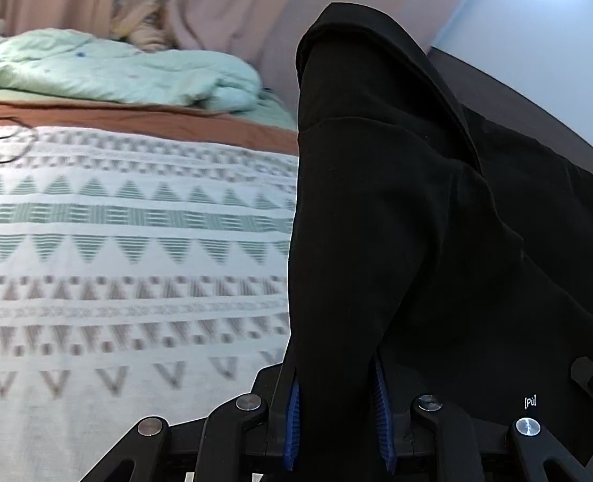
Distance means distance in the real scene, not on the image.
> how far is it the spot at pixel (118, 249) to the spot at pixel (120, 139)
roughly 0.380 metres
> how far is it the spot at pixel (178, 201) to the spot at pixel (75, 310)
roughly 0.342 metres
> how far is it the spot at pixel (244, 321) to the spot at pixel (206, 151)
roughly 0.536 metres
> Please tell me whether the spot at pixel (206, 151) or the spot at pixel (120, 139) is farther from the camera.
the spot at pixel (206, 151)
